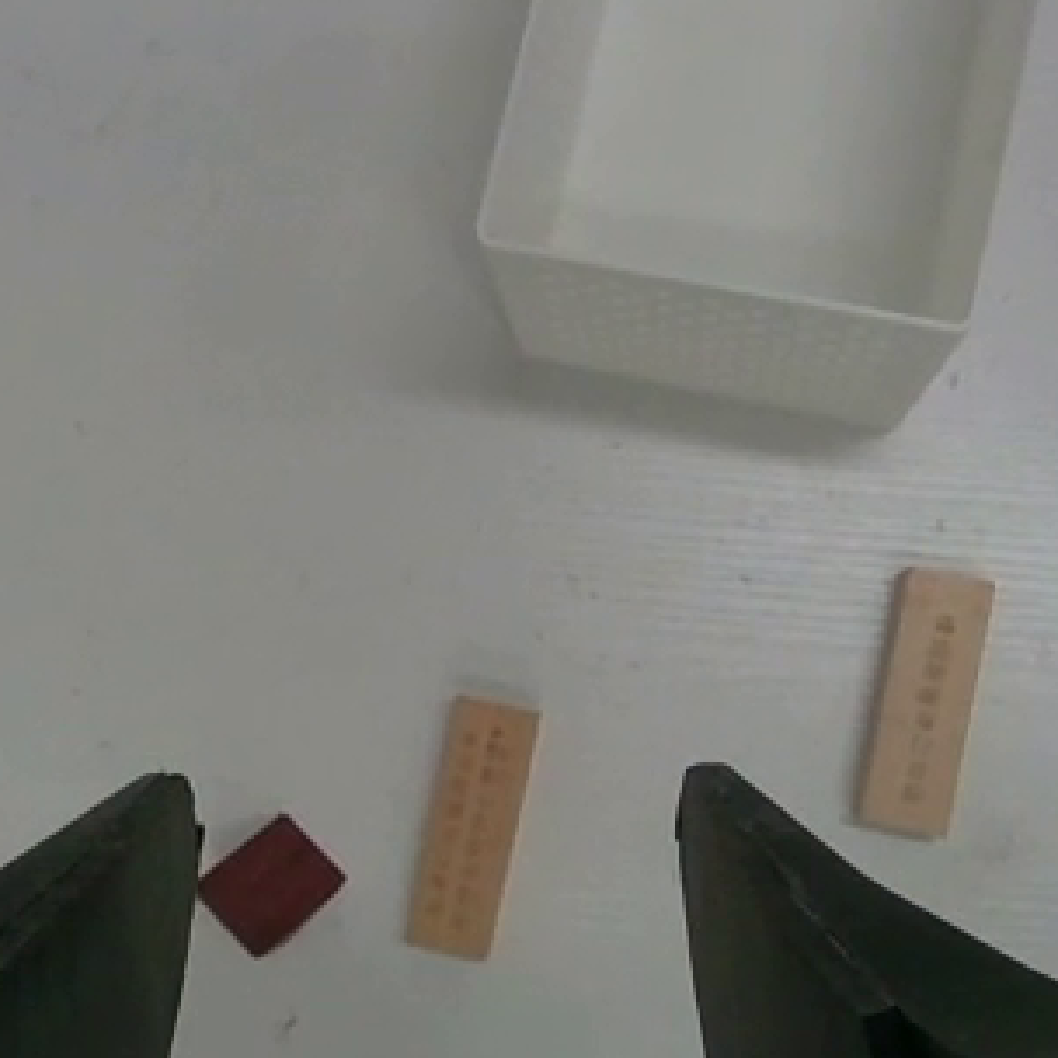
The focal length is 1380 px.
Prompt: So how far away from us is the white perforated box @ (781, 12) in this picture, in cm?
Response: I'd say 43 centimetres.

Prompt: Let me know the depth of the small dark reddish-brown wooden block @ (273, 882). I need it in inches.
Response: Close to 16 inches.

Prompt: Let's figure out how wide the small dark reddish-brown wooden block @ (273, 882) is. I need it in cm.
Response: About 4 centimetres across.

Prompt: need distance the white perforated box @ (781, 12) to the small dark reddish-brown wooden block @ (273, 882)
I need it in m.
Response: Around 0.31 metres, point to point.

